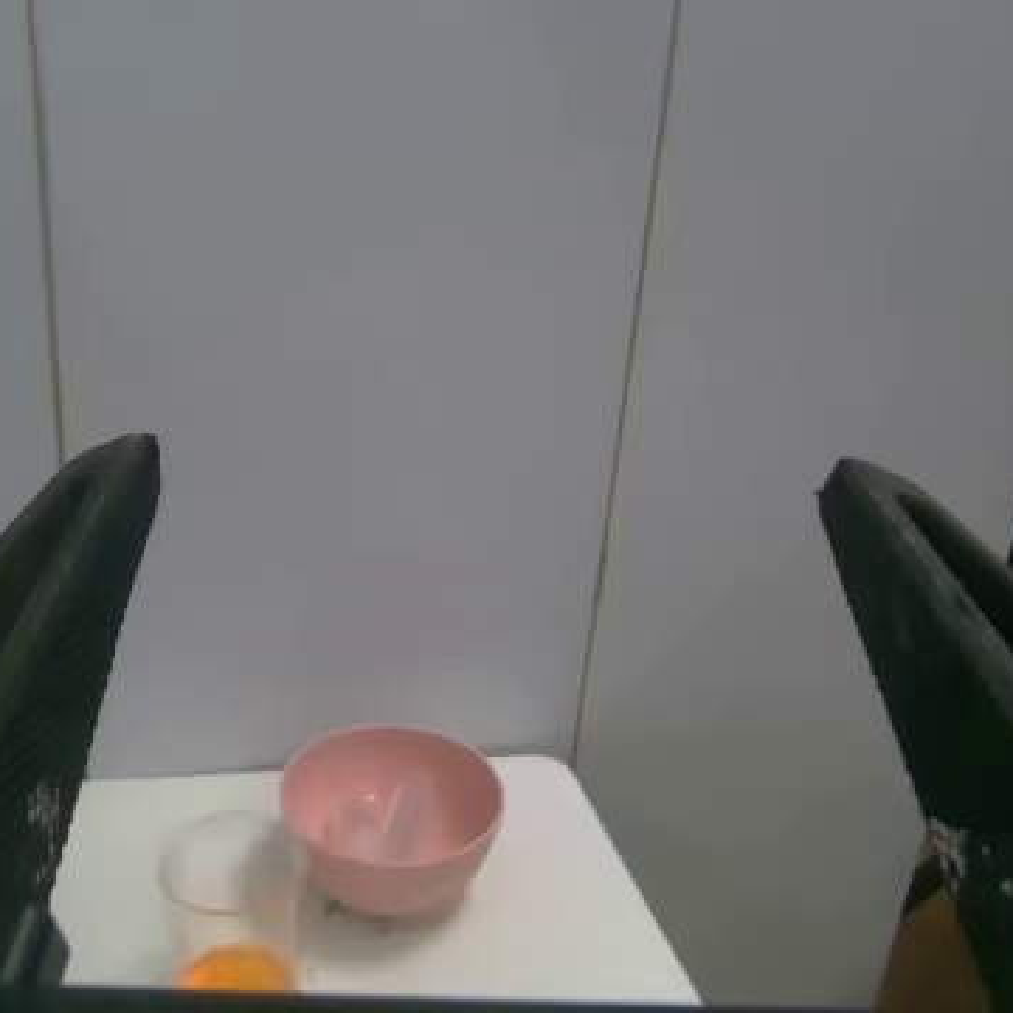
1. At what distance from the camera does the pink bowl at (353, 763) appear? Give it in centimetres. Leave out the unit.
65.9
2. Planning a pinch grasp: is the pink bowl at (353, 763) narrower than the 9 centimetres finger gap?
No.
